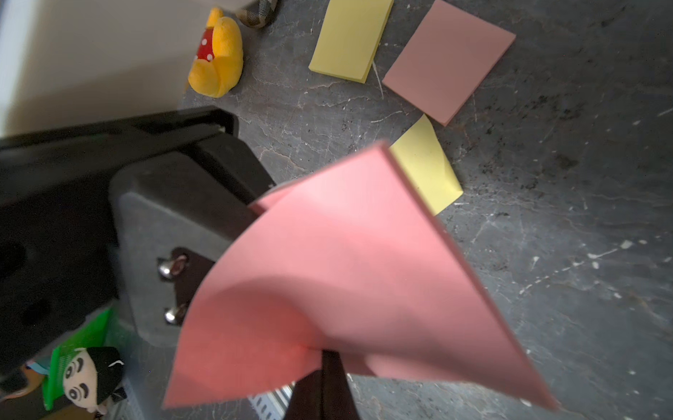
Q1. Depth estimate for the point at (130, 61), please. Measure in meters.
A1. 0.065 m

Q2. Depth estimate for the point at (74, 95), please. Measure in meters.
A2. 0.061 m

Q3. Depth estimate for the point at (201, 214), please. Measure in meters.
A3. 0.063 m

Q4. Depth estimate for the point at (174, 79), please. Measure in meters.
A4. 0.082 m

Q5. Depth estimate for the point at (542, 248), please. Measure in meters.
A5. 0.198 m

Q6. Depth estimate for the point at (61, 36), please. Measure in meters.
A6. 0.050 m

